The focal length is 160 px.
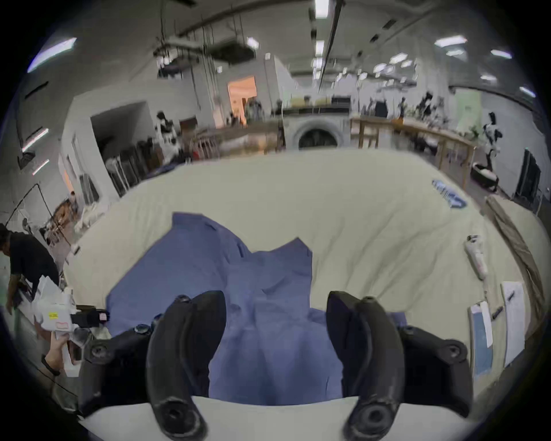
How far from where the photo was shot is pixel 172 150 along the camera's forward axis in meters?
3.229

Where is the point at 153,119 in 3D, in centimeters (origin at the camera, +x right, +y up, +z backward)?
(-370.0, 307.6, -341.4)

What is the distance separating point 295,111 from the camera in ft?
3.926

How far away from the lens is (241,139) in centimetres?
196.3

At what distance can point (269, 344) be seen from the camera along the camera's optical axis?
0.637 feet

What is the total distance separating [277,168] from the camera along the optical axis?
0.734m

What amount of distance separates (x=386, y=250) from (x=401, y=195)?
268mm

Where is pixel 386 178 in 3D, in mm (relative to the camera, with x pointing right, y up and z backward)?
(437, 166, -529)

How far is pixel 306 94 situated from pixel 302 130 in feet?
22.644

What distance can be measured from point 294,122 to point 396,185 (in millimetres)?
1096

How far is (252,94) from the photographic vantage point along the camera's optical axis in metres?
4.967

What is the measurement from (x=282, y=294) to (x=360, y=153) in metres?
0.860

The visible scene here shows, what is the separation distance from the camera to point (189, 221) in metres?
0.462

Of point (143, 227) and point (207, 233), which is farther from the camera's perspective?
point (143, 227)

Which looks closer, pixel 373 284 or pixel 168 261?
pixel 373 284

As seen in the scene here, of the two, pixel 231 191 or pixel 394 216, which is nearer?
pixel 394 216

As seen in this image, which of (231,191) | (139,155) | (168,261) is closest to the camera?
(168,261)

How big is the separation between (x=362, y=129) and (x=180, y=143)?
4.490 meters

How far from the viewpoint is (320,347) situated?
0.179 m

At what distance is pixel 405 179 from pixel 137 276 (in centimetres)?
96.0

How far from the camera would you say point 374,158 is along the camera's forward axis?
0.710 m

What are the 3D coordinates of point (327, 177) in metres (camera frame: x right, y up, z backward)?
(0.200, 0.166, -0.588)

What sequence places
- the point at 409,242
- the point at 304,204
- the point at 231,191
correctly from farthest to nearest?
the point at 231,191 > the point at 304,204 > the point at 409,242
